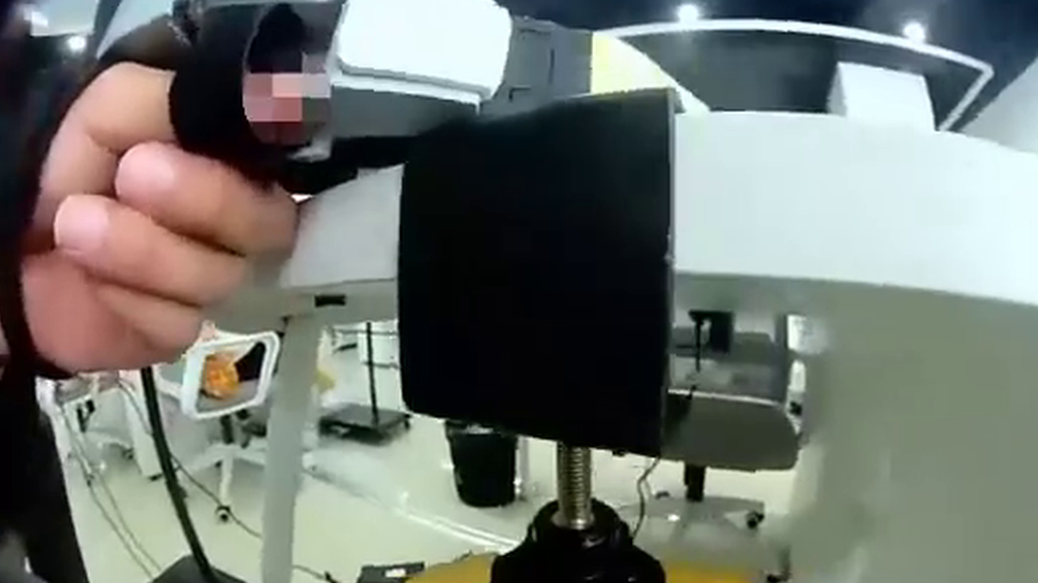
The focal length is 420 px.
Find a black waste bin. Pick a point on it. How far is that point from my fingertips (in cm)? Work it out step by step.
Where the fingertips would meet: at (618, 527), depth ~ 12.8 cm
Black waste bin: at (482, 452), depth ~ 137.6 cm
Ahead = object depth - fingertip depth = 137.6 - 12.8 = 124.8 cm
Right of the fingertips ~ -35.6 cm
Down from the fingertips ~ 27.2 cm
Straight-line distance = sqrt(ahead**2 + right**2 + down**2) = sqrt(124.8**2 + (-35.6)**2 + 27.2**2) = 132.6 cm
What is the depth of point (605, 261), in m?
0.058
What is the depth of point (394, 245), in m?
0.074
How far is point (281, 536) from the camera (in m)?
0.517
